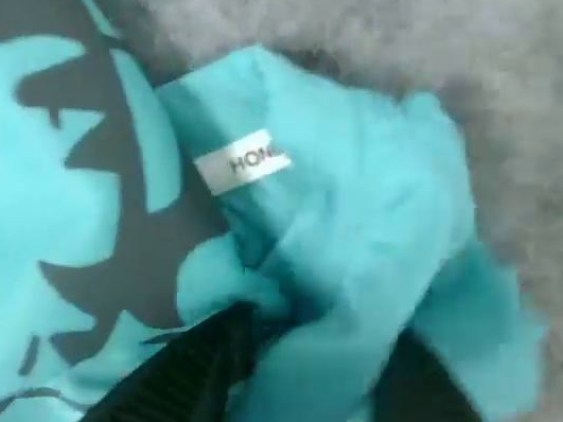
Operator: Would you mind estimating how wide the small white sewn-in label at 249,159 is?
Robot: 1.1 centimeters
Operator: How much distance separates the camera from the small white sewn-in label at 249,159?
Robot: 12.6 centimeters
